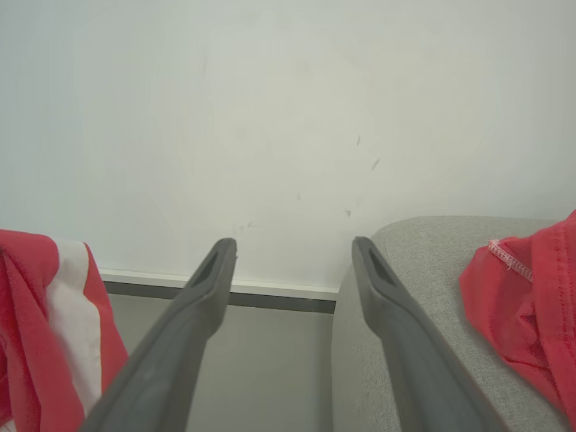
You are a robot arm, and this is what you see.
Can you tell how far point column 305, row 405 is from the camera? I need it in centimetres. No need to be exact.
about 46 centimetres

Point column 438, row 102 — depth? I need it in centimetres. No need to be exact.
about 41 centimetres

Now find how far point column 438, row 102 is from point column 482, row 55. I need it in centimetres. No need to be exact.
about 8 centimetres

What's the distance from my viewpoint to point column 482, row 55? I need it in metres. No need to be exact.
about 0.38 metres

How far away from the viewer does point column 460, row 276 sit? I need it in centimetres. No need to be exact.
about 23 centimetres

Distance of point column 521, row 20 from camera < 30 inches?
yes

